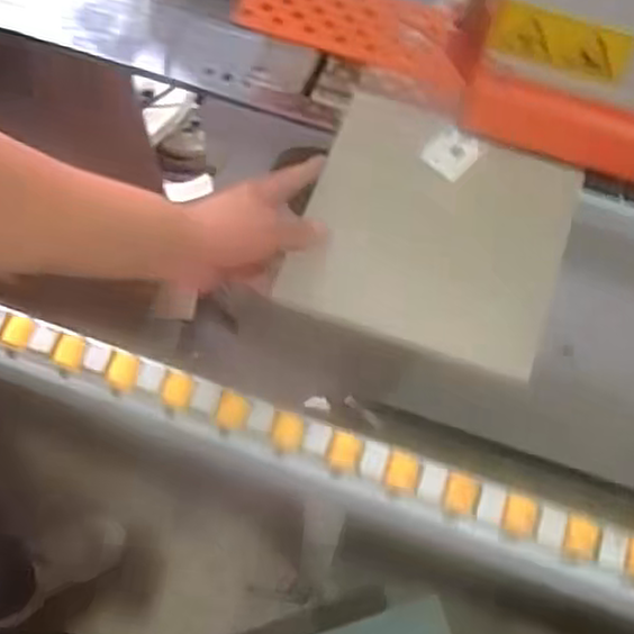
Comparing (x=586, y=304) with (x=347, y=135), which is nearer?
(x=347, y=135)

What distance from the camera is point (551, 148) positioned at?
2.373 ft

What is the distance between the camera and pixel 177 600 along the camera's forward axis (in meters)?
1.404

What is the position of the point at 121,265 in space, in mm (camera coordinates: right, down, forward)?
(-146, -38, 599)

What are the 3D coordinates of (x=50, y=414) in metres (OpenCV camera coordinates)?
(-0.479, 0.175, 1.427)

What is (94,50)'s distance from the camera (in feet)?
2.611

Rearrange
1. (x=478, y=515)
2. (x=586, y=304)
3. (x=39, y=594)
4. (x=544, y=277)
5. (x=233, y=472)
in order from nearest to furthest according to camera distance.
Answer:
(x=478, y=515) → (x=544, y=277) → (x=586, y=304) → (x=39, y=594) → (x=233, y=472)

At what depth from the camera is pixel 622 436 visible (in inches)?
46.37

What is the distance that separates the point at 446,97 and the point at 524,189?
0.110m

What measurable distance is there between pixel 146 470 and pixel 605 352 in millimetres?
831

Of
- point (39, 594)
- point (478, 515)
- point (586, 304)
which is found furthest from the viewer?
point (39, 594)

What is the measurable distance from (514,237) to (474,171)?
0.236ft

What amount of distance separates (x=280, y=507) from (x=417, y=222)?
0.776 metres

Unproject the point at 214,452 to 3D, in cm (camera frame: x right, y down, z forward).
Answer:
(-18.3, 24.1, 140.7)

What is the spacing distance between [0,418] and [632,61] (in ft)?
3.986

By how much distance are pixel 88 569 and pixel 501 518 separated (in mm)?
888

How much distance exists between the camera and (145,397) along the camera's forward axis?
0.677 meters

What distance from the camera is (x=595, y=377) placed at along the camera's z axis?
3.498 feet

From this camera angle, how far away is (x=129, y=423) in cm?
140.6

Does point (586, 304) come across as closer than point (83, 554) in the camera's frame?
Yes

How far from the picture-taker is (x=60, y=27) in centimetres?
81.8

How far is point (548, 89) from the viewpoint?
67.3 centimetres

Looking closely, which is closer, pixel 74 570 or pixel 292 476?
pixel 292 476
